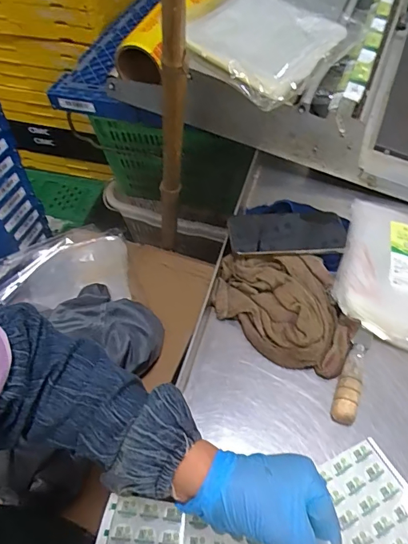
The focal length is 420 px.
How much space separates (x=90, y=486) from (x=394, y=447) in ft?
1.48

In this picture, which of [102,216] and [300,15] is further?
[102,216]

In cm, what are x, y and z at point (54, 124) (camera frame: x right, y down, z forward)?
(-42.3, -41.5, 118.5)

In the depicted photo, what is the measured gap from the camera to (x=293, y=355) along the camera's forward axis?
1.652ft

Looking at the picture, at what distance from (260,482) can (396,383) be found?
0.27 metres

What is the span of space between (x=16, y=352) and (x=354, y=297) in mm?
379

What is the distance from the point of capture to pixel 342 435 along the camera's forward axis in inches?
18.30

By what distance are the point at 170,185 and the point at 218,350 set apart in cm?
33.0

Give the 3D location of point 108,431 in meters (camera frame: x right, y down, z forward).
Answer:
(-0.076, 0.126, 0.332)

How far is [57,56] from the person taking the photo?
1027 mm

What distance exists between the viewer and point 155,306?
88.8 centimetres

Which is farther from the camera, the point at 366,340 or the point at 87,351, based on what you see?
the point at 366,340

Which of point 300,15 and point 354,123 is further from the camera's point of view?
point 300,15

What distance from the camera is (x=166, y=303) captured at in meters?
0.88

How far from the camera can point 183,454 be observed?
319 mm

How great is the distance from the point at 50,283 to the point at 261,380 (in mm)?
491

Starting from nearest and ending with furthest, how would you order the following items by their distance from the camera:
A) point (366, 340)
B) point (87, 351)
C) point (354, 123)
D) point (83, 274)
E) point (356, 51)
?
point (87, 351) → point (366, 340) → point (354, 123) → point (356, 51) → point (83, 274)

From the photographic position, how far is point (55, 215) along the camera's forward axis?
126.6 cm

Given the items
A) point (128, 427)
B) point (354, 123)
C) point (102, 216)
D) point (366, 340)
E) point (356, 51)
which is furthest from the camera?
point (102, 216)

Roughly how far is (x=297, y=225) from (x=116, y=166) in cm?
44.3

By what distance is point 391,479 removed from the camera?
438 mm

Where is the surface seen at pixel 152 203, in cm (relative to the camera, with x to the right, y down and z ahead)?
(-12.8, -17.1, 105.1)

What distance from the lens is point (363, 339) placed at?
0.51 metres
